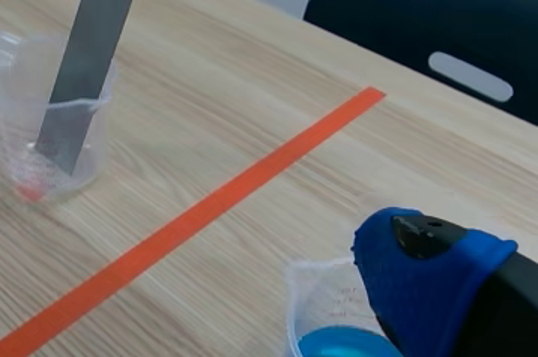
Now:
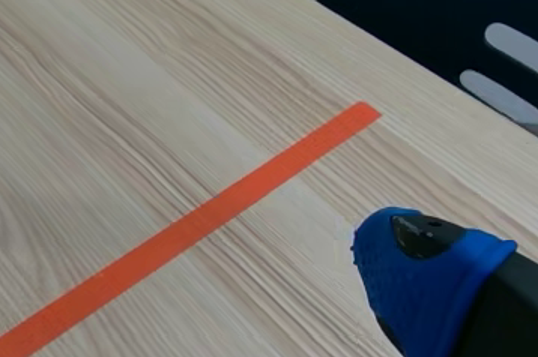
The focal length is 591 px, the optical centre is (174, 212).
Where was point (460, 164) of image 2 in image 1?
[449, 122]
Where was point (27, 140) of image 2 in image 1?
[132, 110]
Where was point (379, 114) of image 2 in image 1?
[385, 94]
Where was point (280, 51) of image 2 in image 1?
[302, 57]
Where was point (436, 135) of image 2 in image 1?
[428, 106]
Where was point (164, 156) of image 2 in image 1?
[241, 120]
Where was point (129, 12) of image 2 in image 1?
[180, 31]
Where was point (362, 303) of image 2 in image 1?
[411, 202]
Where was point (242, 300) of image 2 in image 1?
[329, 202]
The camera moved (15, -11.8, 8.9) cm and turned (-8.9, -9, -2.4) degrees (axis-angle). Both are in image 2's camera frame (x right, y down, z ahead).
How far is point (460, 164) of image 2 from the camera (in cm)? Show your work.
Match in image 1: (449, 122)
Lens distortion: small
With the camera's turn undone = (449, 122) rotated by (8.9, 9, 2.4) degrees = (592, 27)
Disparity in y = 27 − 164 = -137 px
Pixels from centre = 27 − 212 = -185 px
Depth = (focal length × move down − pixels from centre × move ahead) ÷ disparity = (591 × (-11.8) − (-185) × 8.9) ÷ (-137) = (-6973.8 − (-1646.5)) ÷ (-137) = -5327.3 ÷ (-137) = 38.9 cm
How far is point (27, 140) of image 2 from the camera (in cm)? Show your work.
Match in image 1: (132, 110)
Lens distortion: small
With the camera's turn undone = (132, 110) rotated by (8.9, 9, 2.4) degrees = (232, 12)
Disparity in x = 232 − 27 = 205 px
Pixels from centre = 232 − 174 = 58 px
Depth = (focal length × move right − pixels from centre × move ahead) ÷ disparity = (591 × 15 − 58 × 8.9) ÷ 205 = (8865 − 516.2) ÷ 205 = 8348.8 ÷ 205 = 40.7 cm
